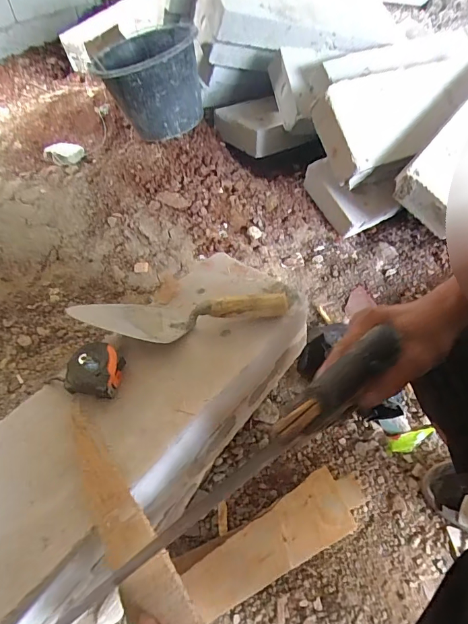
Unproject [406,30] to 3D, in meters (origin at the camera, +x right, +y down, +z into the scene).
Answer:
(0.669, -1.093, 1.548)

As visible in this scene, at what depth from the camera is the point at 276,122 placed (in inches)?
40.38

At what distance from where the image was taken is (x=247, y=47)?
1.04m

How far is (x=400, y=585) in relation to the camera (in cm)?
56.1

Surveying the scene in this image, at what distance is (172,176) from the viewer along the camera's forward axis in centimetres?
105.1

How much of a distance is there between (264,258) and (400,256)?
0.31 m

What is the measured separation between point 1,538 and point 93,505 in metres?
0.10

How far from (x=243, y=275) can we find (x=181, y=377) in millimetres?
214

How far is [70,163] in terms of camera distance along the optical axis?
1.19m

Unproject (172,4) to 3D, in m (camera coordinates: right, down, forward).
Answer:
(-0.174, -0.873, 1.131)

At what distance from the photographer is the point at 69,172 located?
1.16m

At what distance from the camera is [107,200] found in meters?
1.07

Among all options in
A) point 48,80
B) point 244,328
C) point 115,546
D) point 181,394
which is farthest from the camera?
point 48,80

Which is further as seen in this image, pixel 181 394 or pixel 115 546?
pixel 181 394

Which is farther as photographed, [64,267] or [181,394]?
[64,267]

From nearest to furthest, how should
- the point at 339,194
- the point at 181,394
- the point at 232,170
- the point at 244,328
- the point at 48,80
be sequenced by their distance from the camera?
the point at 181,394, the point at 244,328, the point at 339,194, the point at 232,170, the point at 48,80

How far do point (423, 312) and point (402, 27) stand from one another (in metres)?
1.71

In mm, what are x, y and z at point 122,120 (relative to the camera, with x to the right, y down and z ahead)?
(-343, -591, 1229)

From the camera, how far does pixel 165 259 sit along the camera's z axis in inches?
38.71

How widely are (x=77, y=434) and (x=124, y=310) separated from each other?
18.5 cm

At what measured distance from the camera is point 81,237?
1.04 meters

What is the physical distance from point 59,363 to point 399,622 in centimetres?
72.7
